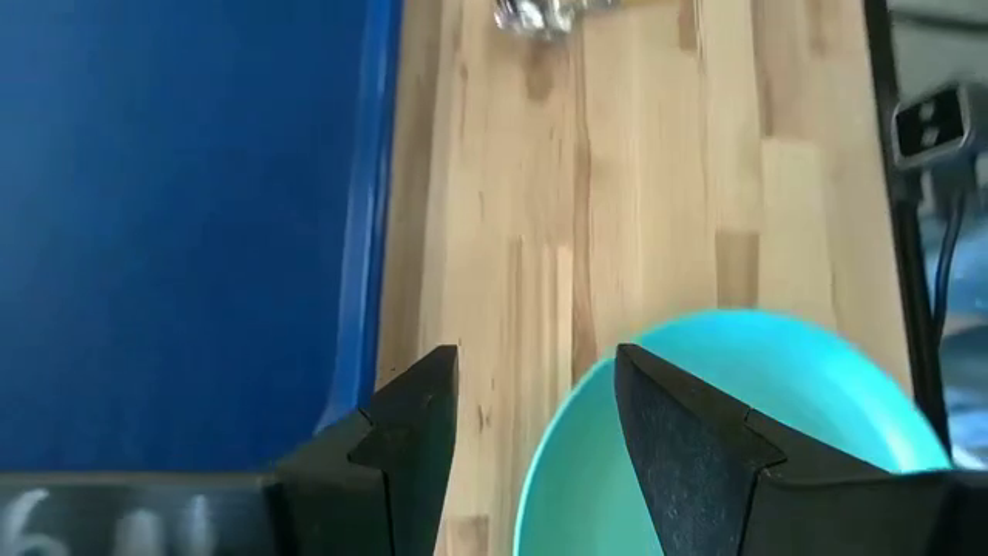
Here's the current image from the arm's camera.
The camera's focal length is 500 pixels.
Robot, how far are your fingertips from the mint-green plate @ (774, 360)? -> It measures 23.6 centimeters.
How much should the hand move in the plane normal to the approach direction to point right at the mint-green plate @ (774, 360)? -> Shift 15.0 centimeters right and 8.6 centimeters down.
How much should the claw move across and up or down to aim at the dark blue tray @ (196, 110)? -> Go 18.2 centimeters left and 5.1 centimeters up.
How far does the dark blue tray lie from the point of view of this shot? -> Depth: 28.2 centimeters.
